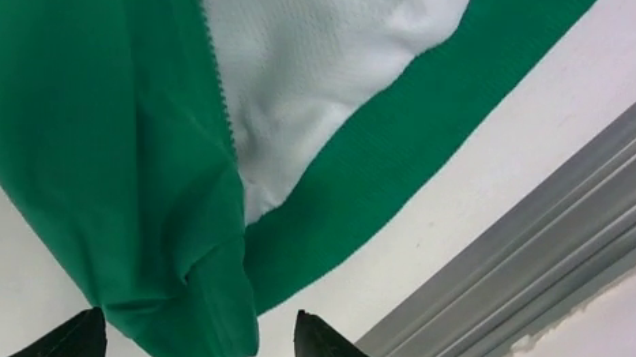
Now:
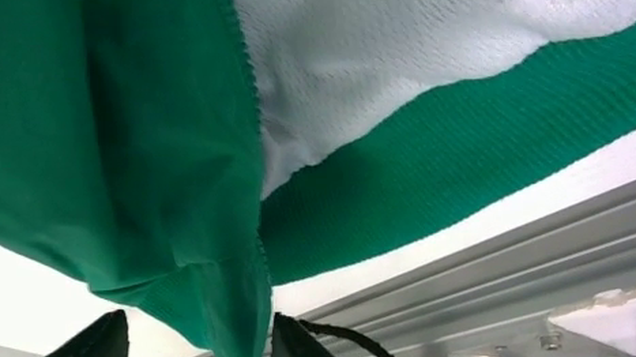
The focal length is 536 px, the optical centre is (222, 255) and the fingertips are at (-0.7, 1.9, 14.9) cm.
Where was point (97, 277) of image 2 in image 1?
[113, 281]
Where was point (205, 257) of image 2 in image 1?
[210, 243]
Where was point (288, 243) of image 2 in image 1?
[264, 274]
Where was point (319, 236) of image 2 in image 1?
[290, 257]
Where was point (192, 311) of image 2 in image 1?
[189, 341]
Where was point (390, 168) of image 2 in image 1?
[335, 184]
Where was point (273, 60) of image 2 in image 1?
[245, 113]
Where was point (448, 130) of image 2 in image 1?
[369, 142]
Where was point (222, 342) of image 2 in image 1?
[227, 316]
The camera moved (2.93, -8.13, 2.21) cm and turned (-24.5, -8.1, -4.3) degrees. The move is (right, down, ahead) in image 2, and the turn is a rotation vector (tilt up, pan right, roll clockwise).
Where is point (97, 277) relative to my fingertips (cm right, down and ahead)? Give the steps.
Same point in image 1: (113, 281)
Lens distortion: small
With the camera's turn undone = (113, 281) rotated by (24.5, 8.1, 4.3) degrees = (193, 37)
Disparity in y = 37 − 277 = -240 px
Pixels from centre = 37 − 255 = -218 px
Depth = (focal length × move down − pixels from centre × move ahead) / disparity = (536 × (-8.13) − (-218) × 2.21) / (-240) = (-4357.68 − (-481.78)) / (-240) = -3875.9 / (-240) = 16.1 cm
Right of the camera = (x − centre x) × depth / focal length = (97 − 222) × 16.1 / 536 = -3.8 cm
Down from the camera = (y − centre y) × depth / focal length = (277 − 255) × 16.1 / 536 = 0.7 cm
Offset = (right, down, depth) − fingertips = (-3.8, 0.7, 16.1) − (-0.7, 1.9, 14.9) = (-3.1, -1.2, 1.2) cm
Between the fingers? no
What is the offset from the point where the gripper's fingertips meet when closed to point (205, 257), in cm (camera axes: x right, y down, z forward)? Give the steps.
Same point in image 1: (210, 243)
Lens distortion: small
With the camera's turn undone = (210, 243) rotated by (24.5, 8.1, 4.3) degrees = (301, -3)
Disparity in y = -3 − 257 = -260 px
Pixels from centre = -3 − 255 = -258 px
Depth = (focal length × move down − pixels from centre × move ahead) / disparity = (536 × (-8.13) − (-258) × 2.21) / (-260) = (-4357.68 − (-570.18)) / (-260) = -3787.5 / (-260) = 14.6 cm
Right of the camera = (x − centre x) × depth / focal length = (205 − 222) × 14.6 / 536 = -0.5 cm
Down from the camera = (y − centre y) × depth / focal length = (257 − 255) × 14.6 / 536 = 0.1 cm
Offset = (right, down, depth) − fingertips = (-0.5, 0.1, 14.6) − (-0.7, 1.9, 14.9) = (0.2, -1.8, -0.3) cm
Between the fingers? maybe
